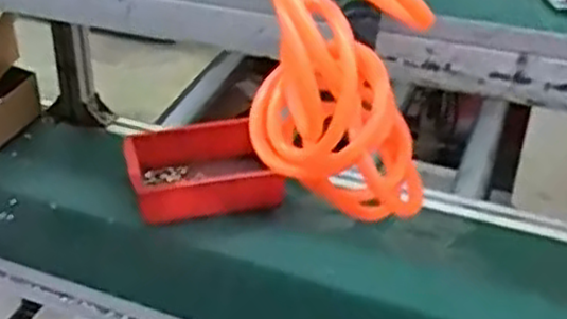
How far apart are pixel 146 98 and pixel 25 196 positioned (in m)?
0.299

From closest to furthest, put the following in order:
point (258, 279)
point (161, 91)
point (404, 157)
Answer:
point (404, 157)
point (258, 279)
point (161, 91)

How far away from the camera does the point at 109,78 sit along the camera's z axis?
122.3 centimetres

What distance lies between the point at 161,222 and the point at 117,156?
118 millimetres

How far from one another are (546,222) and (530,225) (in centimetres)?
3.2

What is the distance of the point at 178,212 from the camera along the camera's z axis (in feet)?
3.239

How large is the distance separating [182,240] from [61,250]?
0.481 feet

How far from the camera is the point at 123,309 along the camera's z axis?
889 millimetres

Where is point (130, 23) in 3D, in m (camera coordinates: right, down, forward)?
(-0.139, -0.123, 0.723)

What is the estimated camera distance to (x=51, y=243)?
96.5 centimetres

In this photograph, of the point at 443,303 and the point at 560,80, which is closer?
the point at 560,80

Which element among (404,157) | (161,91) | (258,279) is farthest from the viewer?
(161,91)

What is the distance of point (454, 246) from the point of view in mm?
985

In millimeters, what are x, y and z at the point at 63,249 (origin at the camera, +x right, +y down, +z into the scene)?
(-264, 109, 959)

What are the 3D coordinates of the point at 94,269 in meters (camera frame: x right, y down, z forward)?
(-0.221, 0.130, 0.942)

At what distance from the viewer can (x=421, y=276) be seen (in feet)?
3.181

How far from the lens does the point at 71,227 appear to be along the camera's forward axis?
980mm

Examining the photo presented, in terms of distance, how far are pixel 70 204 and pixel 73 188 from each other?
24 mm

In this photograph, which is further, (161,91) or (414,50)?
(161,91)

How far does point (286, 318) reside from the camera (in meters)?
0.882

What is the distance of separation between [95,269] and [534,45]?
569mm

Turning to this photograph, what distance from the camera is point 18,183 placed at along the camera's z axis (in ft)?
3.375
